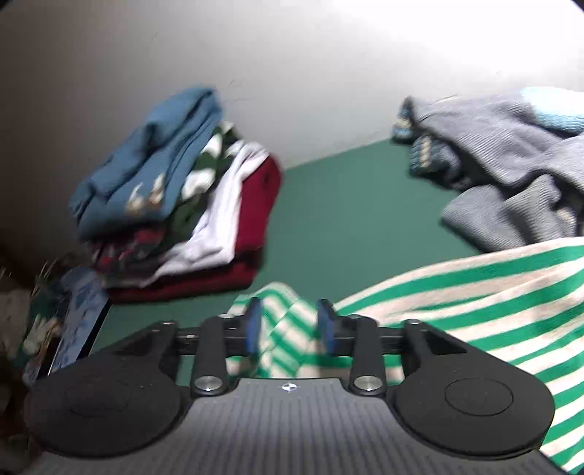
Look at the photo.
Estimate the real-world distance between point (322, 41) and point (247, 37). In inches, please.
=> 3.7 inches
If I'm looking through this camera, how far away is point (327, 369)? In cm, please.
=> 15.1 centimeters
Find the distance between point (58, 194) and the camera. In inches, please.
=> 20.8 inches
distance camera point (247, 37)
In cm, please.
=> 27.2 centimeters
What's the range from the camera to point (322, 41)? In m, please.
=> 0.265 meters
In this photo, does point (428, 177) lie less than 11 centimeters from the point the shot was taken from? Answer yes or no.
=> no
